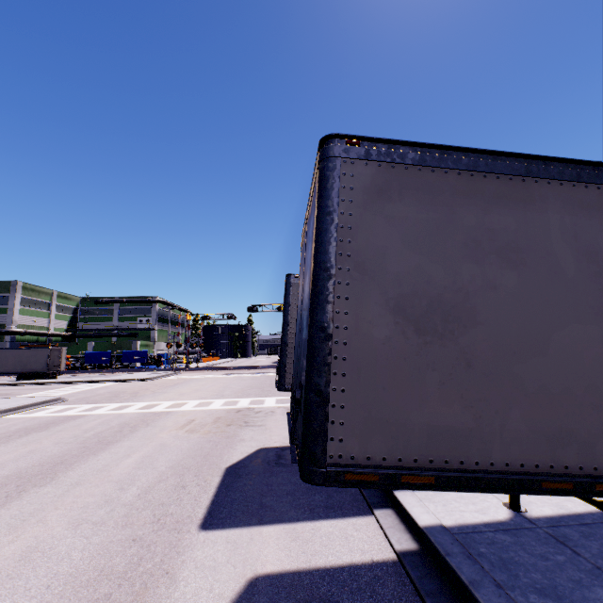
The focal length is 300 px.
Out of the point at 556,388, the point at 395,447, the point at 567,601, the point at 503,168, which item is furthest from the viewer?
the point at 567,601

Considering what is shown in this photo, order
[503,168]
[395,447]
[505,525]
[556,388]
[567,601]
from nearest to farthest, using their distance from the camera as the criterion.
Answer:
[395,447]
[556,388]
[503,168]
[567,601]
[505,525]

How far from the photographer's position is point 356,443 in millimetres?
2264

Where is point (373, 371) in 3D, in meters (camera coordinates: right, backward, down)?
(0.56, -2.36, 0.55)

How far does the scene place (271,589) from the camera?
351 centimetres

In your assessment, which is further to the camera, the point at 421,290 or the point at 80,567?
the point at 80,567

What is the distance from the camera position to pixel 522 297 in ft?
8.34

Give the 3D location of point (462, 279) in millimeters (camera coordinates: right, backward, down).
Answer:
(1347, -2527, -186)

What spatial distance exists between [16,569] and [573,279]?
286 inches

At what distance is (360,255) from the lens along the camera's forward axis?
250 centimetres

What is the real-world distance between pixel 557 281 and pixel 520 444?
140cm

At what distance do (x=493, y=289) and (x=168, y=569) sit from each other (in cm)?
505

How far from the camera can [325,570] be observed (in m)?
3.79

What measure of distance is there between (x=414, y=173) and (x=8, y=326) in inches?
2623

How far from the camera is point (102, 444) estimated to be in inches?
370

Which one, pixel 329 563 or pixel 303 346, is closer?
pixel 303 346

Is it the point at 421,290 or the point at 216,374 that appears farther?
the point at 216,374

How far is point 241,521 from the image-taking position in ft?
16.2

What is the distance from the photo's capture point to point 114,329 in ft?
203

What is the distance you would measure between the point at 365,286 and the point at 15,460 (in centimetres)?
1097

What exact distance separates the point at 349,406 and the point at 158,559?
3.96 metres

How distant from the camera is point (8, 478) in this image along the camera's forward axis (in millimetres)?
6965

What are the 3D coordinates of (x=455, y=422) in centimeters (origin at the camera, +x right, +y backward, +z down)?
(119, -234, 94)
